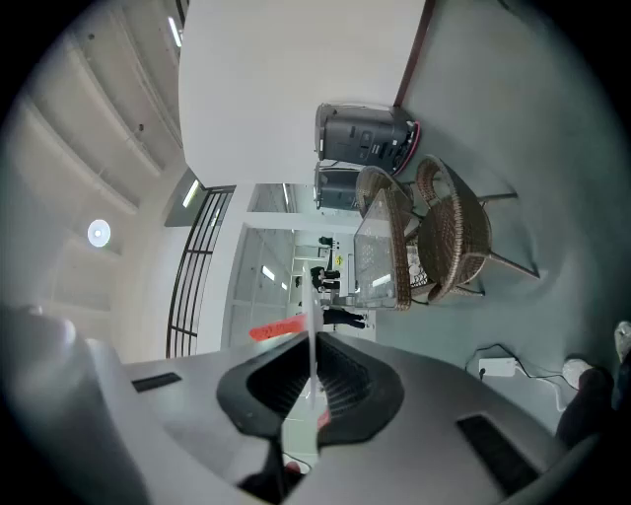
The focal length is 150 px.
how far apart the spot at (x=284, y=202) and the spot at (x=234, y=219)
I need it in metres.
~3.351 m

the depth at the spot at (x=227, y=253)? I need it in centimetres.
Close to 223.5 cm.

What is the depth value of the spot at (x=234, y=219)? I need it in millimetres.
2462 mm, roughly.

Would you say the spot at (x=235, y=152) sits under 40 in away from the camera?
no

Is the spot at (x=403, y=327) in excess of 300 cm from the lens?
no

